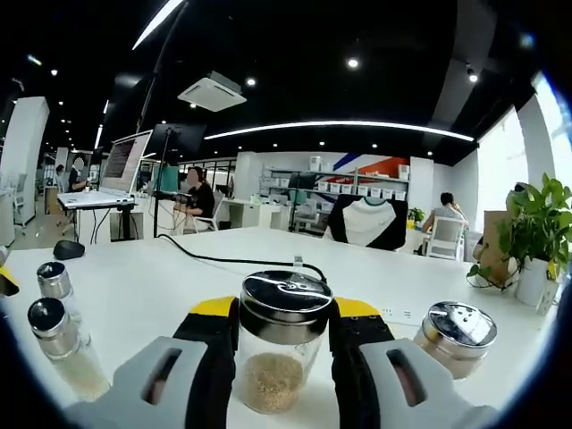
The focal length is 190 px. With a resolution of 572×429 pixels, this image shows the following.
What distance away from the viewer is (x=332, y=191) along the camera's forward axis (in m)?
4.931

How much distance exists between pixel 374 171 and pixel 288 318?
5.206 metres

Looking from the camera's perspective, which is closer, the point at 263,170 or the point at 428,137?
the point at 428,137

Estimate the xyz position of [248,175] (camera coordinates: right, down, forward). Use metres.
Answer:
(-1.049, -1.146, 5.481)

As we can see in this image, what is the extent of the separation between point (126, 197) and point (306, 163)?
5.293m

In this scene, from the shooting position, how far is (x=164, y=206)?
1784mm

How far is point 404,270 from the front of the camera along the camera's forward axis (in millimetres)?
498

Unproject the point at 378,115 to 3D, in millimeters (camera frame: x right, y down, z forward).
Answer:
(1937, -2022, 3148)

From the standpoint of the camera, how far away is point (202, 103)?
2.706 meters

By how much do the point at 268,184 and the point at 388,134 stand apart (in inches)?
145.52

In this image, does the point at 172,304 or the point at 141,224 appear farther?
the point at 141,224

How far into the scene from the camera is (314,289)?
10.7 cm

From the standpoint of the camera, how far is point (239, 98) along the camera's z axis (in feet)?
8.614

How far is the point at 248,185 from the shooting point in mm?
5479

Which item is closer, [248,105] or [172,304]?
[172,304]

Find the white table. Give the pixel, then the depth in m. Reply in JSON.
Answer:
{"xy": [160, 286], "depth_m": 0.262}

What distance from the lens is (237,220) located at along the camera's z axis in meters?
3.880

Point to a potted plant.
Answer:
(536, 242)

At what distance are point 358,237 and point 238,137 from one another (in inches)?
215.44

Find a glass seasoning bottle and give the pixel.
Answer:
(273, 375)
